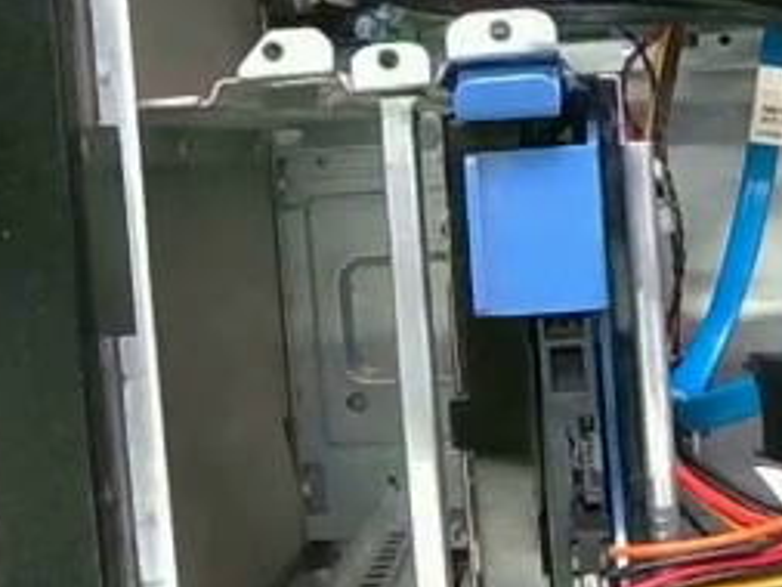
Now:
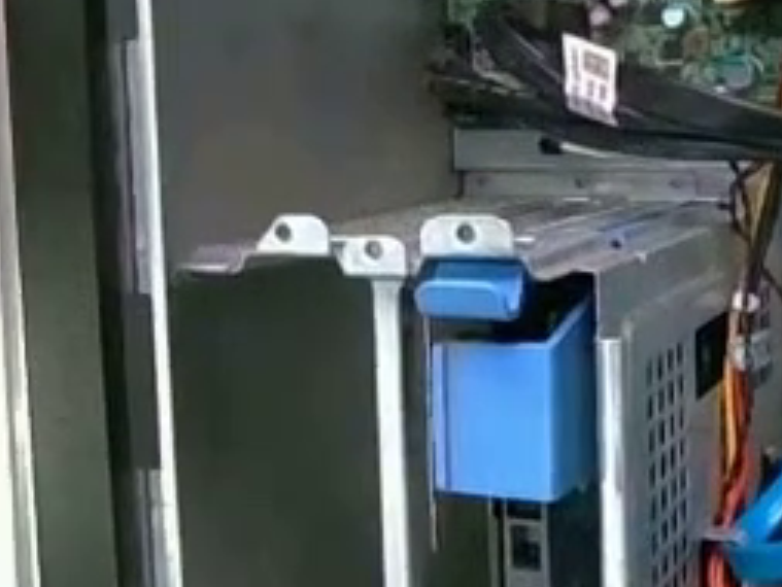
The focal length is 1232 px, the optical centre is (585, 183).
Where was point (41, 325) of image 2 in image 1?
out of view
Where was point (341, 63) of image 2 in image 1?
out of view
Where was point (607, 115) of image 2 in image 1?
out of view
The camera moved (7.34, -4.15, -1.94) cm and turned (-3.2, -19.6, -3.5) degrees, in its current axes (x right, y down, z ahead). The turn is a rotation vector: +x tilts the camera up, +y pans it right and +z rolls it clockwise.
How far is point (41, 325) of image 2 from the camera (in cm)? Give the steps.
Match in image 1: out of view, so can't triangulate
Estimated depth ≈ 21.8 cm
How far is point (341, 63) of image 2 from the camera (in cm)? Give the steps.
Match in image 1: out of view, so can't triangulate
Estimated depth ≈ 30.3 cm
